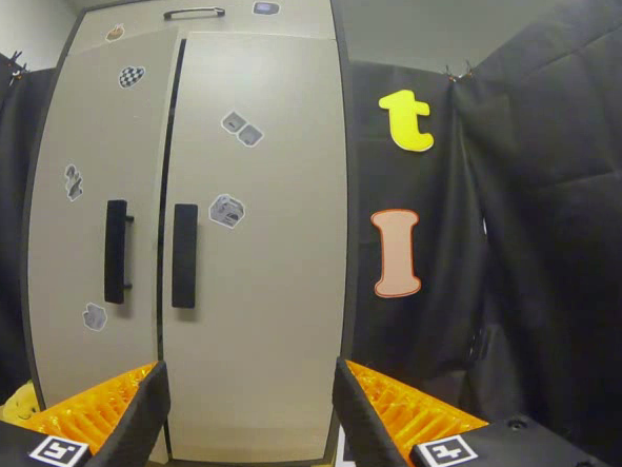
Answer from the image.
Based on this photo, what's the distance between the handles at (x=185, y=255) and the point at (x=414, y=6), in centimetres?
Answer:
About 152.2 centimetres, straight-line.
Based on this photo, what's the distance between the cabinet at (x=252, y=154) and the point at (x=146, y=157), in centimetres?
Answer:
About 14.5 centimetres, straight-line.
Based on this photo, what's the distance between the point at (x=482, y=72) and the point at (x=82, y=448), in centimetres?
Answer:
About 136.6 centimetres, straight-line.
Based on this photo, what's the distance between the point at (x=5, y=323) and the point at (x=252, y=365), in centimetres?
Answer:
About 102.9 centimetres, straight-line.
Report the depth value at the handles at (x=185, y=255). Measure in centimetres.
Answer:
Roughly 39.6 centimetres from the viewpoint.
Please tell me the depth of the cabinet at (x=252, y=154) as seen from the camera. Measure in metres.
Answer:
0.428 metres.
